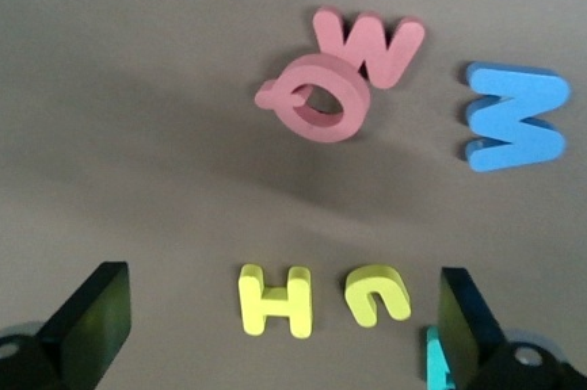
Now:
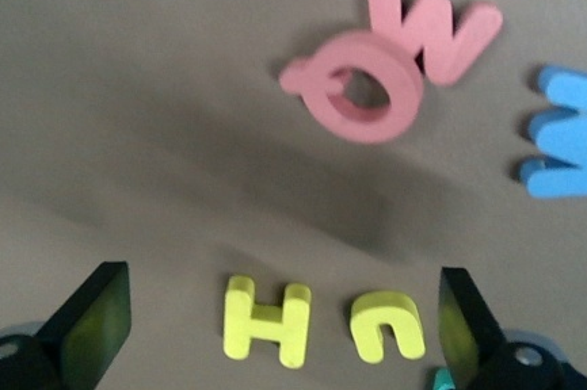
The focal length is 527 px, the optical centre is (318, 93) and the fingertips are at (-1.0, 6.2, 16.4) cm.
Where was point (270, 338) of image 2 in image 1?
[281, 314]
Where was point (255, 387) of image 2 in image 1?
[273, 357]
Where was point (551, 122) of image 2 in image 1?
[480, 108]
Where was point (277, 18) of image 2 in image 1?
[246, 49]
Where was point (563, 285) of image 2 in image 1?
[518, 243]
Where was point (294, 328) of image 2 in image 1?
[300, 304]
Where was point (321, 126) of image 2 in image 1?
[293, 132]
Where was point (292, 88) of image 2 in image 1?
[264, 105]
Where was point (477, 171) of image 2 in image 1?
[428, 154]
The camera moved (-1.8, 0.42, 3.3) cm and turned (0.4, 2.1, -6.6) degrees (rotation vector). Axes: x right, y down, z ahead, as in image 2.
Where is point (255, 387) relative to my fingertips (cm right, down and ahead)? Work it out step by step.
In image 1: (273, 357)
Lens distortion: small
Without the rotation = (273, 357) rotated by (-0.4, -2.1, 6.6) degrees = (223, 355)
Shift in x = 223 − 255 = -32 px
Pixels from centre = 223 − 318 = -95 px
Depth = (focal length × move right − pixels from centre × move ahead) / shift = (527 × (-1.8) − (-95) × 3.3) / (-32) = (-948.6 − (-313.5)) / (-32) = -635.1 / (-32) = 19.8 cm
Right of the camera ≈ -2.4 cm
Down from the camera ≈ 11.2 cm
From the fingertips = (right, down, depth) − fingertips = (-2.4, 11.2, 19.8) − (-1.0, 6.2, 16.4) = (-1.4, 5.0, 3.4) cm
If I closed now, would that point be between the fingertips? no
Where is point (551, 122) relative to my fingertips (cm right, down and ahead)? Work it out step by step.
In image 1: (480, 108)
Lens distortion: small
Without the rotation = (480, 108) rotated by (-0.4, -2.1, 6.6) degrees = (456, 129)
Shift in x = 456 − 551 = -95 px
Pixels from centre = 456 − 318 = 138 px
Depth = (focal length × move right − pixels from centre × move ahead) / shift = (527 × (-1.8) − 138 × 3.3) / (-95) = (-948.6 − 455.4) / (-95) = -1404 / (-95) = 14.8 cm
Right of the camera = (x − centre x) × depth / focal length = (551 − 318) × 14.8 / 527 = 6.5 cm
Down from the camera = (y − centre y) × depth / focal length = (122 − 93) × 14.8 / 527 = 0.8 cm
From the fingertips = (right, down, depth) − fingertips = (6.5, 0.8, 14.8) − (-1.0, 6.2, 16.4) = (7.5, -5.4, -1.6) cm
If I closed now, would that point be between the fingertips? no
